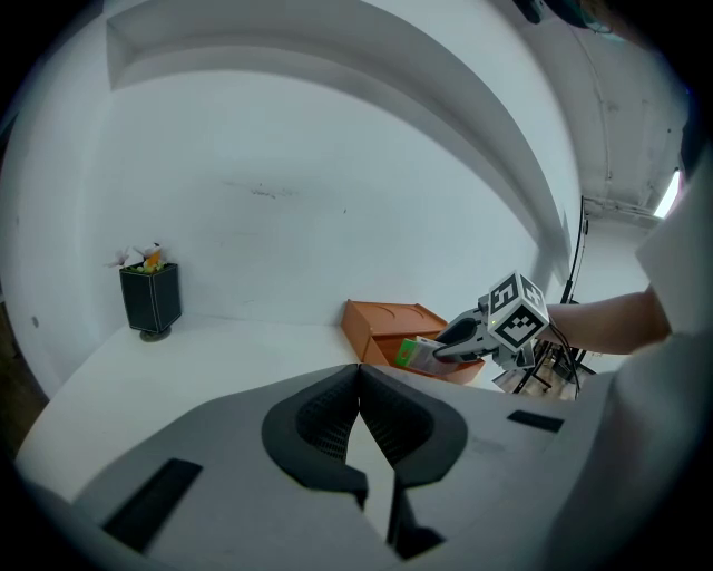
Q1. How far into the scene is the bandage box at pixel column 421, row 355, counting from the camera, in inches?
A1. That's 12.1 inches.

Q2. Compute the depth of the surface at column 321, row 212 in camera coordinates. Answer in inches.
A2. Depth: 14.1 inches.

Q3. What's the range from the camera to the surface at column 435, row 192, in inches?
A3. The surface at column 435, row 192 sits about 17.4 inches away.

Q4. From the camera, how far is the surface at column 311, row 181, in inches?
A4. It's 12.9 inches away.

Q5. Does the surface at column 326, row 212 fall at a range of less than 8 inches from the camera?
A5. no

